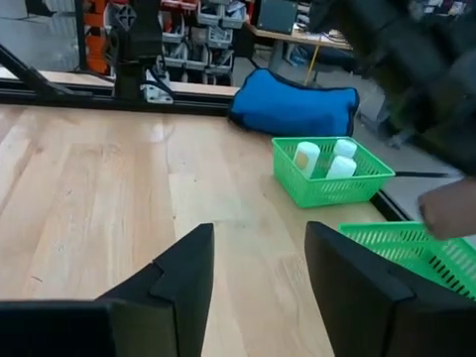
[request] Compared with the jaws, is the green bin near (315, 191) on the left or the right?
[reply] right
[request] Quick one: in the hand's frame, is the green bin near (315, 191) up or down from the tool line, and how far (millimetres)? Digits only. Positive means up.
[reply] -110
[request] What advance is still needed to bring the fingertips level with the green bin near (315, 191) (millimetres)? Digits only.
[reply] 299
